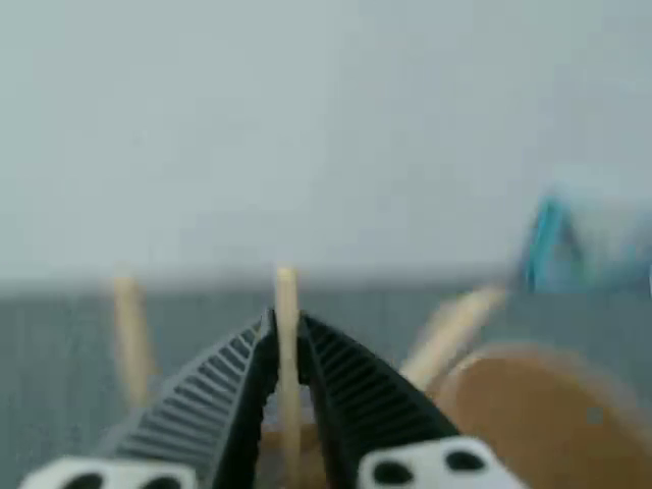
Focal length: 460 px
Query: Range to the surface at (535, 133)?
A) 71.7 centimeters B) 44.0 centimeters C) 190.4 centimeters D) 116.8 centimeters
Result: B) 44.0 centimeters
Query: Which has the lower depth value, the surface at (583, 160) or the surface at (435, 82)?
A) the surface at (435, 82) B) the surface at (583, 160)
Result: A) the surface at (435, 82)
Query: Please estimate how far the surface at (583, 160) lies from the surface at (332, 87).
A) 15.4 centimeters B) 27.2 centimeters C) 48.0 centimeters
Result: B) 27.2 centimeters
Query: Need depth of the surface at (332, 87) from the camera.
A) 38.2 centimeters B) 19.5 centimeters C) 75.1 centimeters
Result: A) 38.2 centimeters
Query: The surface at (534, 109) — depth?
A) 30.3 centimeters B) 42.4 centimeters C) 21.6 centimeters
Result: B) 42.4 centimeters
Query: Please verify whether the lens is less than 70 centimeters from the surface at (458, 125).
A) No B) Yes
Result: B) Yes
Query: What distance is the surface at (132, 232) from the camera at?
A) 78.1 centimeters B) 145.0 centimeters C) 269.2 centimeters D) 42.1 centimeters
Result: D) 42.1 centimeters
